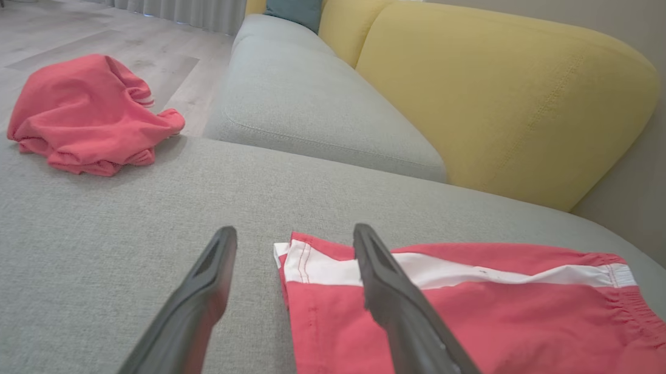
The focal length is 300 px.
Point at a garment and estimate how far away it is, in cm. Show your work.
Pixel: (84, 123)
Opposite edges: (32, 74), (138, 165)
Apparent span = √((138 − 32)² + (165 − 74)²) = 140 px
Physical span ≈ 14.6 cm
Depth = focal length × physical span / apparent span = 300 × 14.6 / 140 = 31.3 cm
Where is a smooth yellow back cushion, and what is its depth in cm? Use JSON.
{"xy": [524, 91], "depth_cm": 58.5}
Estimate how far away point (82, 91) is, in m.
0.301
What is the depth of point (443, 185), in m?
0.484
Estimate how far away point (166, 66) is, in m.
1.819
